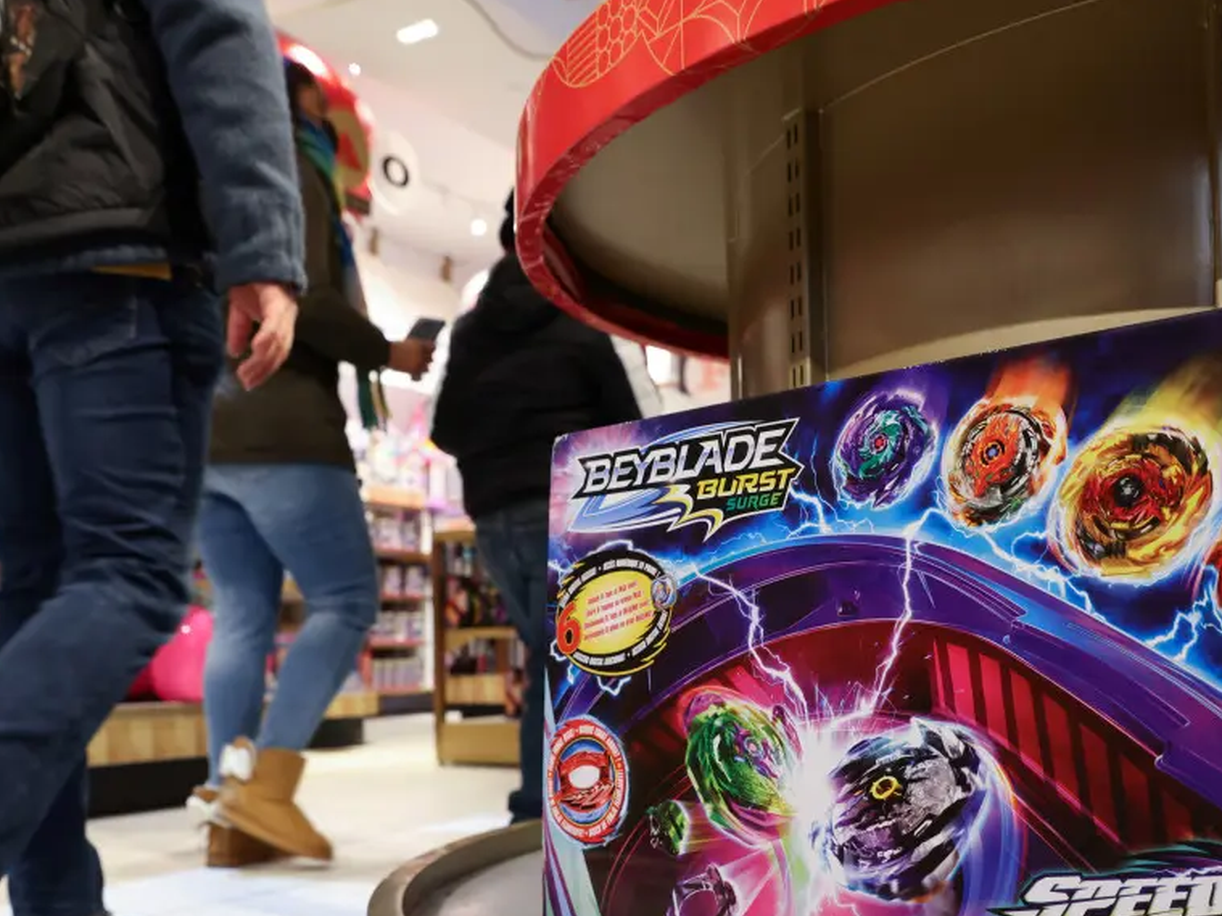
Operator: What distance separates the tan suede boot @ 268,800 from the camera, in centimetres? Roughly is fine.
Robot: The depth is 230 cm.
